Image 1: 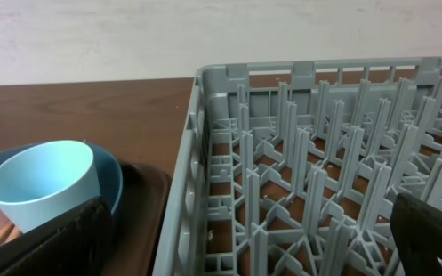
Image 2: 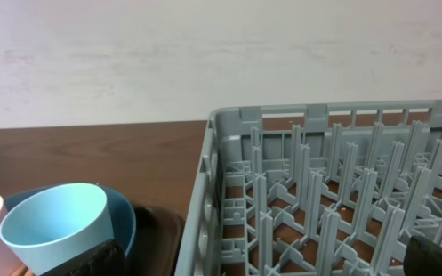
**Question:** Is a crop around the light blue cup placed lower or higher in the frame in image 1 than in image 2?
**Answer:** higher

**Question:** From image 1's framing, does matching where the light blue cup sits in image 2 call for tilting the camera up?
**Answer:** yes

